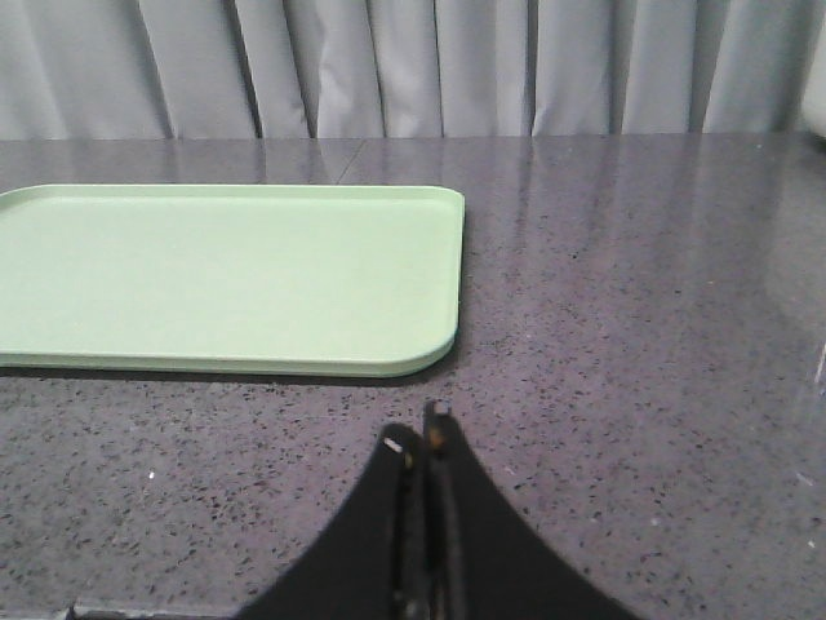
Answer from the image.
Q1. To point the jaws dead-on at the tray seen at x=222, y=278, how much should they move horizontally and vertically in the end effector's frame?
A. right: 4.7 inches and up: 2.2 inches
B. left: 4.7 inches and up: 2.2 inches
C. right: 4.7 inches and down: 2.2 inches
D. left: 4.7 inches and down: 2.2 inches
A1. D

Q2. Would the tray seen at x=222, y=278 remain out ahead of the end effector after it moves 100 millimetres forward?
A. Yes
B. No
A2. A

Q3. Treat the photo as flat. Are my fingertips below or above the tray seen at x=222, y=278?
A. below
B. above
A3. A

